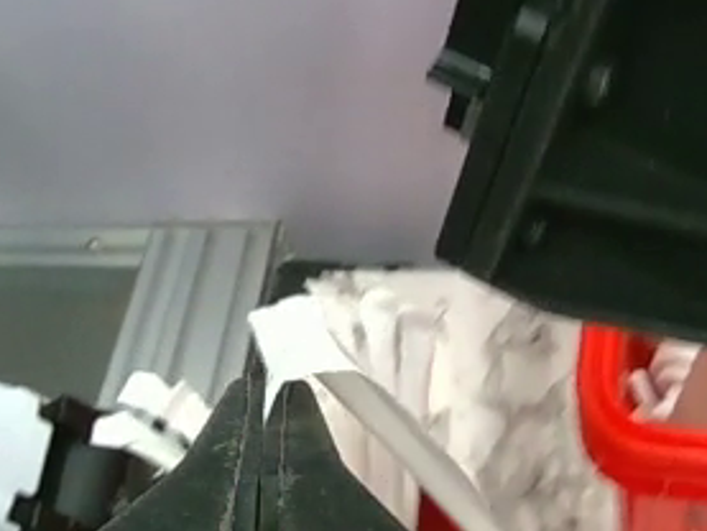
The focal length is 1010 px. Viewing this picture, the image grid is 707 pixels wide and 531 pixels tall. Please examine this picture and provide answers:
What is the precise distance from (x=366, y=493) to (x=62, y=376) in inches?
22.67

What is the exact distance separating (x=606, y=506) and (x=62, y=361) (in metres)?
0.351

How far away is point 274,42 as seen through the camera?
0.596 metres

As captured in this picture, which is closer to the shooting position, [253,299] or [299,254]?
[253,299]

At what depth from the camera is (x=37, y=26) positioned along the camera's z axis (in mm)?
601

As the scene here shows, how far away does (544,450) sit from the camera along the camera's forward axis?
562 millimetres

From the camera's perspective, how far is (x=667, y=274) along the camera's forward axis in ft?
0.535

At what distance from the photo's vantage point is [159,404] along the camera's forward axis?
363 millimetres

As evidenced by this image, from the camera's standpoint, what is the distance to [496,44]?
0.164 metres

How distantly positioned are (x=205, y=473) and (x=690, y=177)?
85 millimetres

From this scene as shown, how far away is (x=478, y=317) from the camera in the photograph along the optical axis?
0.636 metres

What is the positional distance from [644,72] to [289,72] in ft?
1.597

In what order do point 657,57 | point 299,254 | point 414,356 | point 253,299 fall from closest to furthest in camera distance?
point 657,57 → point 414,356 → point 253,299 → point 299,254

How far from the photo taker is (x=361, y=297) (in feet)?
2.173

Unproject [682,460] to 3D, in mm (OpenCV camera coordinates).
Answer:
(92, 55, 283)

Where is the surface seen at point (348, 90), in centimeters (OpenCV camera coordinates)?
(-0.4, -10.7, 61.8)

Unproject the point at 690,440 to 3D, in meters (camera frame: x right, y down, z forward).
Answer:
(0.094, 0.049, 0.284)

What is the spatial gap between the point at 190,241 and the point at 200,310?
0.067 metres

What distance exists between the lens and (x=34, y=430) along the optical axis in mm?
409

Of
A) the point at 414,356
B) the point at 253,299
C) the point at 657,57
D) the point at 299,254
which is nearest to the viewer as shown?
the point at 657,57

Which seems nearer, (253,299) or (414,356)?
(414,356)

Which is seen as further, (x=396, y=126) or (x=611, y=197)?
(x=396, y=126)

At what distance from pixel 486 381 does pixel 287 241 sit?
0.656 ft
